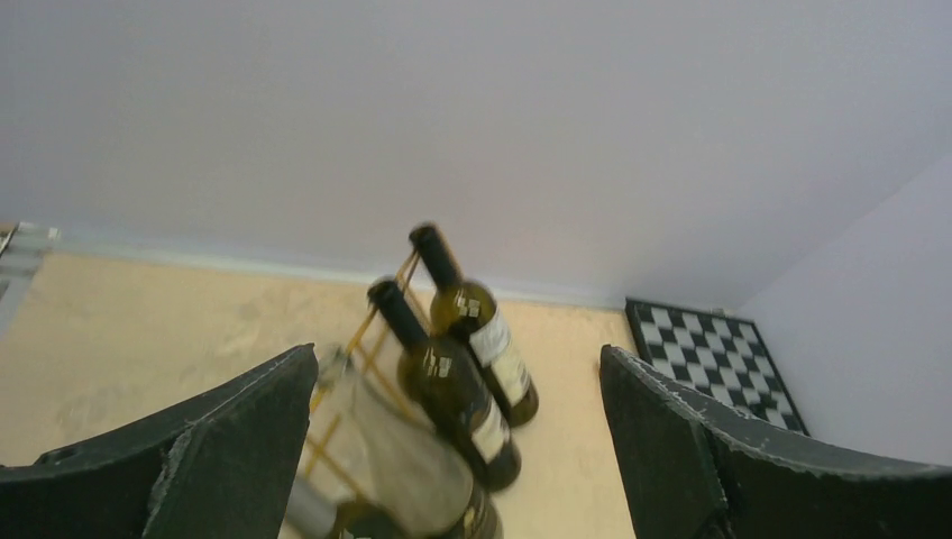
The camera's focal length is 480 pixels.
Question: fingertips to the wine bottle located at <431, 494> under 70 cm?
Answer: yes

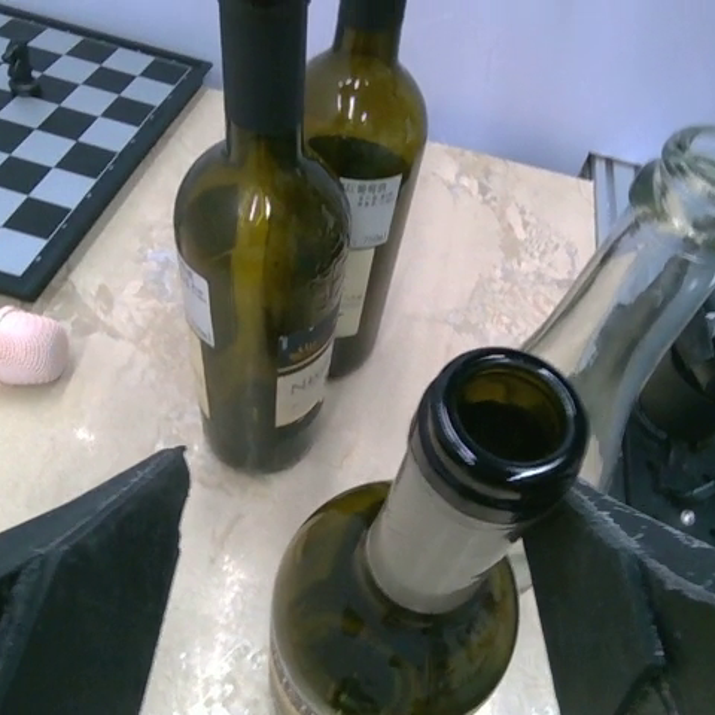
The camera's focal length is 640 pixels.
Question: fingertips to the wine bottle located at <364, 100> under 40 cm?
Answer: yes

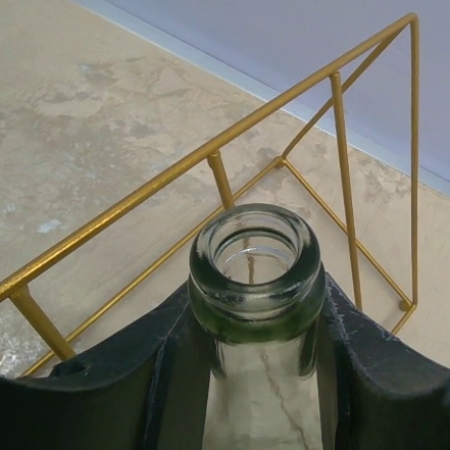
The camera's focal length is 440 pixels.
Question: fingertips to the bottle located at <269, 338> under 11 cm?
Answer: yes

